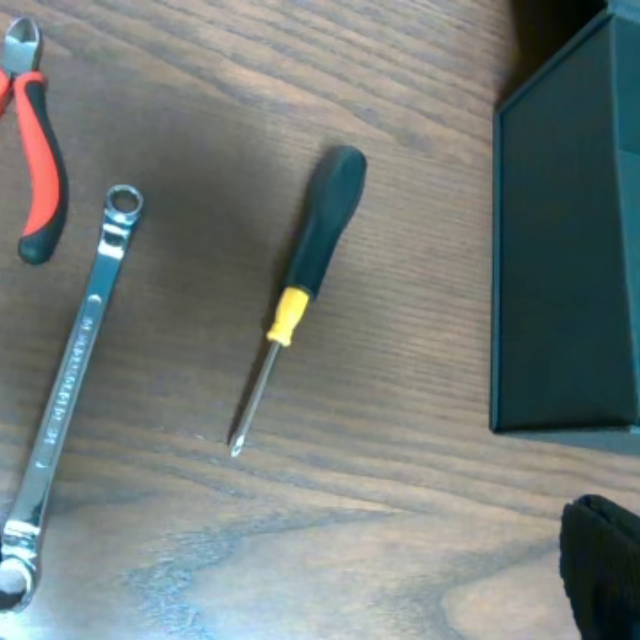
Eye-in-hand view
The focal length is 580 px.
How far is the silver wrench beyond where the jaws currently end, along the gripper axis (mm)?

Around 80 millimeters to go.

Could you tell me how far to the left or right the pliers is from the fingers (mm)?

110 millimeters left, approximately.

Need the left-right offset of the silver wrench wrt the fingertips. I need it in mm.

Probably 92 millimeters left.

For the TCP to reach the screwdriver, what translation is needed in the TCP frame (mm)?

28 millimeters right, 19 millimeters up and 196 millimeters forward to reach the screwdriver.

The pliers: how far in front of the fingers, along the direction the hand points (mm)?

Roughly 188 millimeters.

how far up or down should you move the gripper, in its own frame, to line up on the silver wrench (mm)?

You need 87 millimeters down.

